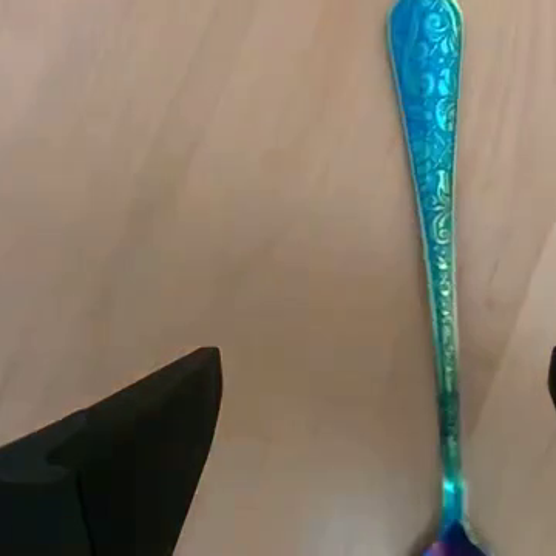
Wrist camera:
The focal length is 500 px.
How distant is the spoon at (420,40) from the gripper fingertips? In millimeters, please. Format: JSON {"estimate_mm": 83}
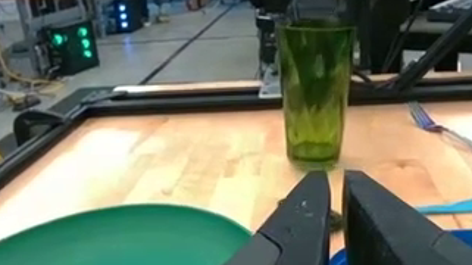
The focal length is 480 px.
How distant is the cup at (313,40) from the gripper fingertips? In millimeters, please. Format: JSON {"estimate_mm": 402}
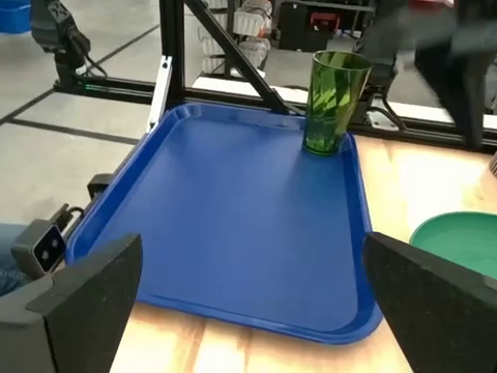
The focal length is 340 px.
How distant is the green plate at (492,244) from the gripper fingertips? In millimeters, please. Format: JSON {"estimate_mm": 438}
